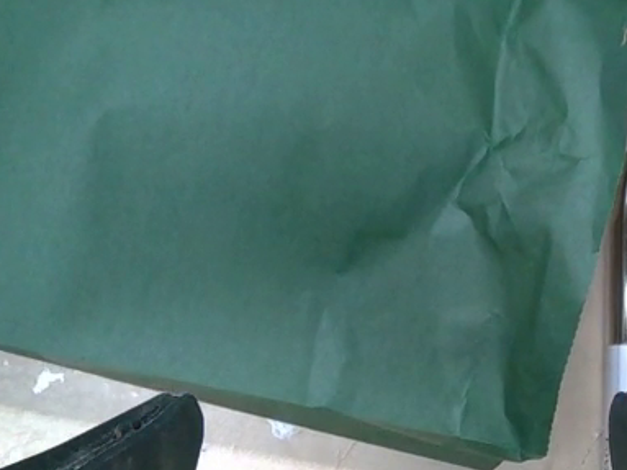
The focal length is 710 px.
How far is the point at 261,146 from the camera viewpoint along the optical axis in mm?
251

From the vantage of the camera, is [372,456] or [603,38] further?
[372,456]

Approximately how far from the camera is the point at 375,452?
1.049 ft

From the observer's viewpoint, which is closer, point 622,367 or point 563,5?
point 563,5

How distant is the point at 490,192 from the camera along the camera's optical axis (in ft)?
0.825

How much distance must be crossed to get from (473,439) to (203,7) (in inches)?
7.01

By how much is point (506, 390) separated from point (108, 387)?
0.178 m

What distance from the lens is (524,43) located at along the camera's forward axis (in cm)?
25.1

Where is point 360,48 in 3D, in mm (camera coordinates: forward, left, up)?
(252, -17, 65)

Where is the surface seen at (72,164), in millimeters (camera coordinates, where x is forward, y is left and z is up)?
(251, 77, 22)

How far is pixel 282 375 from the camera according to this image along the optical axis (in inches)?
9.82

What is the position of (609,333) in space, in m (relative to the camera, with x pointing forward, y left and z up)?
(0.327, -0.146, -0.048)

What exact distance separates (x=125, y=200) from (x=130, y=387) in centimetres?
11.1

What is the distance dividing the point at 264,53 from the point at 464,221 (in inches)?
3.57

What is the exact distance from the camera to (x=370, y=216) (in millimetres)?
254

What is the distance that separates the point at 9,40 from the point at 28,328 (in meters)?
0.094

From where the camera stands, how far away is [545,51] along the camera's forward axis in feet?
0.812

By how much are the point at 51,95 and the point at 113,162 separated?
0.029 m

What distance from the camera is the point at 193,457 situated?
0.147 metres

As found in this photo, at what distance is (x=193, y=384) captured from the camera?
0.811 feet

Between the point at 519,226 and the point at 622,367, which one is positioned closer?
the point at 519,226
